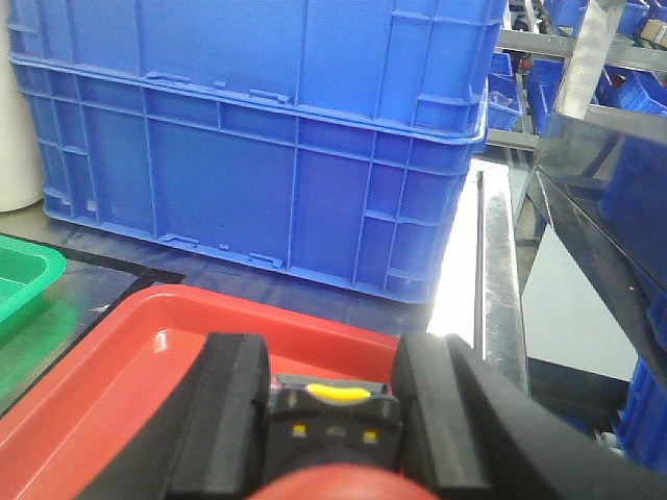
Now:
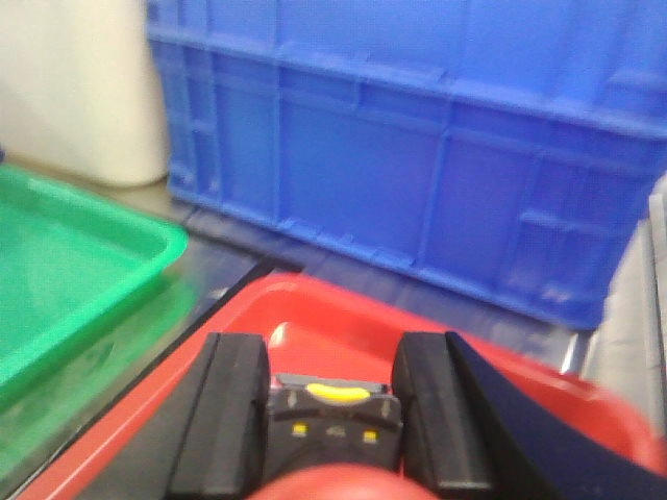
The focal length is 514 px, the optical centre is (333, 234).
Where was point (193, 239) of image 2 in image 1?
[72, 259]
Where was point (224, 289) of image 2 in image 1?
[107, 303]
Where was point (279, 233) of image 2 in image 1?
[159, 247]
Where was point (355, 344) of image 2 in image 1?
hidden
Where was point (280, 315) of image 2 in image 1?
[161, 322]
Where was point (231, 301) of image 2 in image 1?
[113, 314]
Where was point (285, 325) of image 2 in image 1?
[166, 332]
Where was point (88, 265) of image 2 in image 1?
out of view
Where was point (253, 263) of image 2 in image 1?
[135, 277]
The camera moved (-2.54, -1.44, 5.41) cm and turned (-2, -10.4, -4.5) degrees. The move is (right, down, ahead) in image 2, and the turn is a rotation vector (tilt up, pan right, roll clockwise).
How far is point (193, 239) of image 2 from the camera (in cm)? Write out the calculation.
Same point in image 1: (72, 259)
Lens distortion: small
With the camera's turn undone = (72, 259) rotated by (2, 10.4, 4.5) degrees = (180, 224)
Shift in y = 224 - 239 = -15 px
Pixels from centre = 224 - 234 = -10 px
Depth = (focal length × move down - pixels from centre × move ahead) / shift = (514 × (-1.44) - (-10) × 5.41) / (-15) = (-740.16 - (-54.1)) / (-15) = -686.06 / (-15) = 45.7 cm
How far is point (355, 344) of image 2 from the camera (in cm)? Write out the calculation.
Same point in image 1: hidden, so can't triangulate
Estimated depth ≈ 35.2 cm
